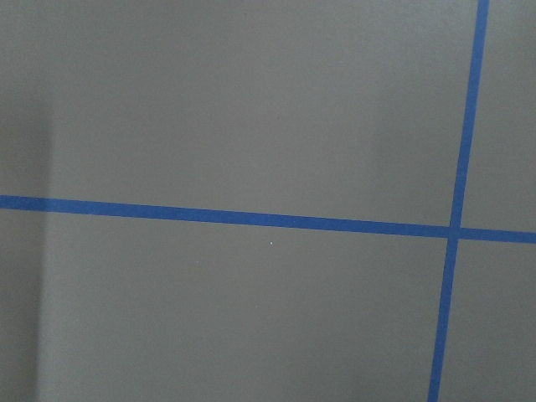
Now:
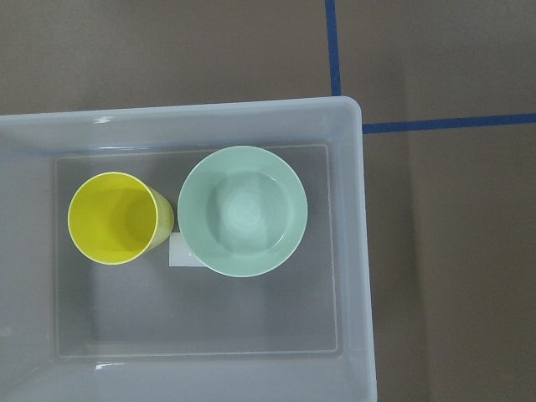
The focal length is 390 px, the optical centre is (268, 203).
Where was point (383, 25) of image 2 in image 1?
[31, 53]
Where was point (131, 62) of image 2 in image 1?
out of view
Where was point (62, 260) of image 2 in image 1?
out of view
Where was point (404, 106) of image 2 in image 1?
[46, 176]
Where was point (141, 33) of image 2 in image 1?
out of view
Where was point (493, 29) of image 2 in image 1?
[189, 89]
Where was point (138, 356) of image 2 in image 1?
out of view
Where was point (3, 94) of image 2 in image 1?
out of view
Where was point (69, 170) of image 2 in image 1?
out of view
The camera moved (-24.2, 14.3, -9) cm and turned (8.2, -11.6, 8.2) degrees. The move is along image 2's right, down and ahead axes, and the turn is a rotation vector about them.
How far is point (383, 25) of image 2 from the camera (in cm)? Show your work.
Match in image 1: (31, 53)
Lens distortion: small
Corrected for the turn = (31, 53) rotated by (-8.2, 11.6, -8.2) degrees = (122, 150)
Parallax in x = 122 − 383 = -261 px
Pixels from centre = 122 − 268 = -146 px
Depth = (focal length × move right − pixels from centre × move ahead) / parallax = (390 × (-24.2) − (-146) × (-9)) / (-261) = (-9438 − 1314) / (-261) = -10752 / (-261) = 41.2 cm
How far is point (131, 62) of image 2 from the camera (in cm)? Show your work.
Match in image 1: out of view, so can't triangulate
Depth ≈ 41.9 cm
